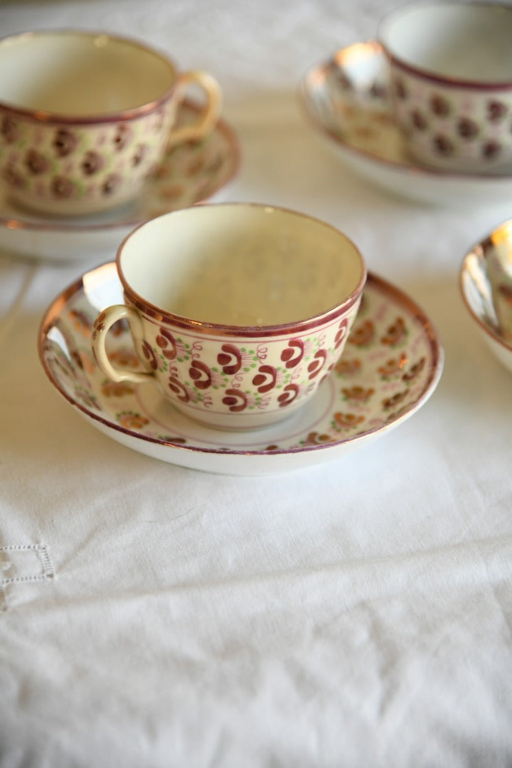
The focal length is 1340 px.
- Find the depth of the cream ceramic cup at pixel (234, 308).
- 49.2cm
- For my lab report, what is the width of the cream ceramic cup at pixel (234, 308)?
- 9.4cm
